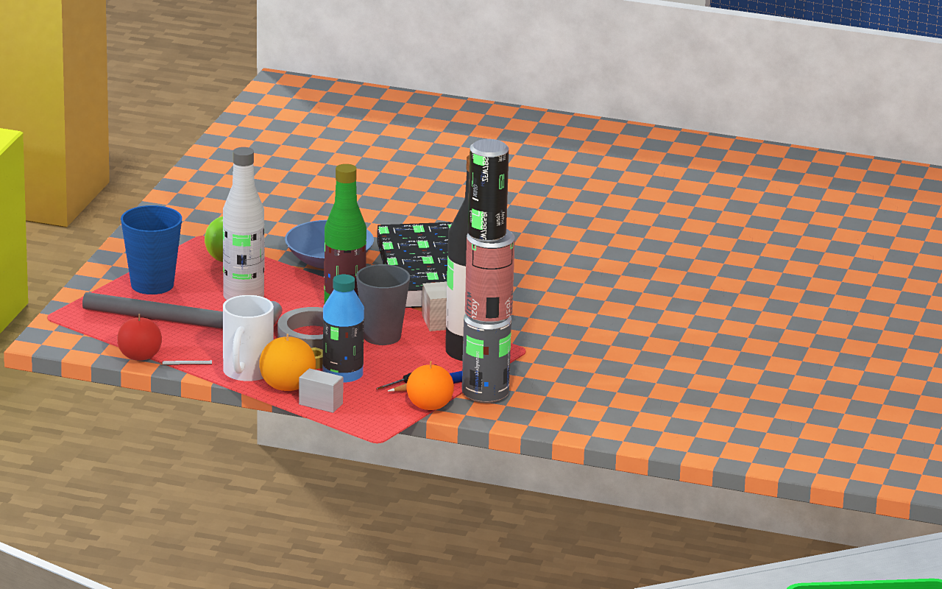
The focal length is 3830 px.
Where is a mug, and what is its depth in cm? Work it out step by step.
Location: (246, 335)
Opposite edges: (248, 295), (248, 381)
Size in the image = 381 - 295 = 86 px
Actual size ≈ 12.2 cm
Distance = focal length · actual size / size in the image = 3830 · 12.2 / 86 = 543.3 cm
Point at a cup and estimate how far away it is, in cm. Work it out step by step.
Location: (151, 247)
Opposite edges: (151, 205), (151, 294)
Size in the image = 294 - 205 = 89 px
Actual size ≈ 13.2 cm
Distance = focal length · actual size / size in the image = 3830 · 13.2 / 89 = 568.0 cm
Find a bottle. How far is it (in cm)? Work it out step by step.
Location: (344, 330)
Opposite edges: (342, 375), (344, 274)
Size in the image = √((344 - 342)² + (375 - 274)²) = 101 px
Actual size ≈ 14.6 cm
Distance = focal length · actual size / size in the image = 3830 · 14.6 / 101 = 553.6 cm
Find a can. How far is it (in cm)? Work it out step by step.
Location: (488, 190)
Opposite edges: (486, 241), (489, 139)
Size in the image = √((489 - 486)² + (241 - 139)²) = 102 px
Actual size ≈ 14.1 cm
Distance = focal length · actual size / size in the image = 3830 · 14.1 / 102 = 529.4 cm
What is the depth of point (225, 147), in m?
6.076
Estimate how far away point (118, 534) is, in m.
6.399
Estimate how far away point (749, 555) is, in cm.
638.7
